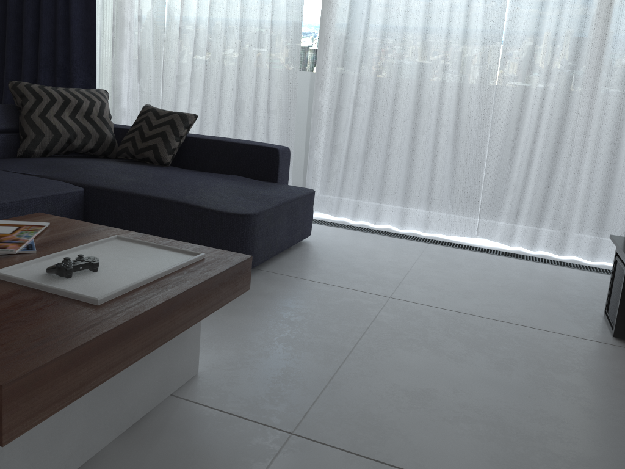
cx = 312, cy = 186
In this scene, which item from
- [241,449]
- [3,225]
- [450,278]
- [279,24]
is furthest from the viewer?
[279,24]

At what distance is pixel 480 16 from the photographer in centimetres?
320

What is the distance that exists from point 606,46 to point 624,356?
5.97ft

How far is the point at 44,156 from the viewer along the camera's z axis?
3.18 meters

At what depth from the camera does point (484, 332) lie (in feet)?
6.55

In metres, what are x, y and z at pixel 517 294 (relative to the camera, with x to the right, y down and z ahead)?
(0.94, 0.49, 2.47)

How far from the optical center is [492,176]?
10.8 ft

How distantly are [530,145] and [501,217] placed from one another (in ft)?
1.51

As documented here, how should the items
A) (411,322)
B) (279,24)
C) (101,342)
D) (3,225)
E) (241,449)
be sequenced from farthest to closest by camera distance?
(279,24) → (411,322) → (3,225) → (241,449) → (101,342)

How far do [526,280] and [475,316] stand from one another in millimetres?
677

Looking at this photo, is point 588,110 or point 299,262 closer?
point 299,262

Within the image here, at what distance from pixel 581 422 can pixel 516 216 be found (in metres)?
1.90

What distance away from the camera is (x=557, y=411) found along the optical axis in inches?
59.1

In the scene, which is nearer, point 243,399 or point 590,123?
point 243,399

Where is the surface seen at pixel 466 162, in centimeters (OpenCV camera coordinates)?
(95, -15, 333)

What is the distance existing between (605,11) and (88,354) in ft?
10.2

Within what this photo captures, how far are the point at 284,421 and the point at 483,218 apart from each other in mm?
2315

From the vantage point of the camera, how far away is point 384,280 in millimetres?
2487

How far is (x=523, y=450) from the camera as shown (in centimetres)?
131

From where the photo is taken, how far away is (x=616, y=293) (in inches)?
83.6

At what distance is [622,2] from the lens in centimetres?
296

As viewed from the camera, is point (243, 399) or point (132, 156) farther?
point (132, 156)

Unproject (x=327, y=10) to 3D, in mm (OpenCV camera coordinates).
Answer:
(97, -1149, 3515)
